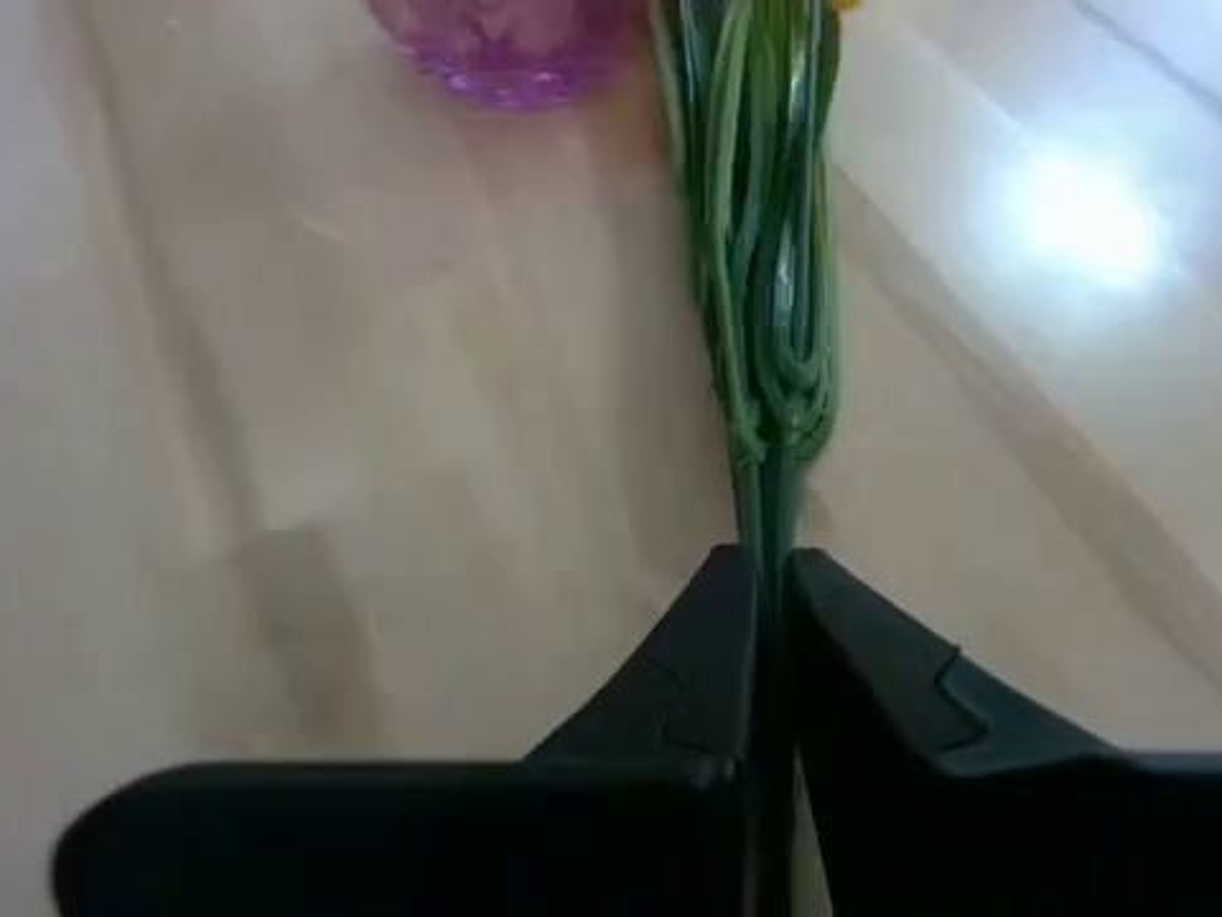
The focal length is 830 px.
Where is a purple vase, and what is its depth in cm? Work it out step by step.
Pixel: (515, 52)
Edge pixels: (406, 54), (614, 54)
Size in pixels = 614 - 406 = 208 px
Real size ~ 3.9 cm
Distance = focal length * real size / size in pixels = 830 * 3.9 / 208 = 15.6 cm
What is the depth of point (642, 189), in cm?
15.2
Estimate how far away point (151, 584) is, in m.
0.11
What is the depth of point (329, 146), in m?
0.15
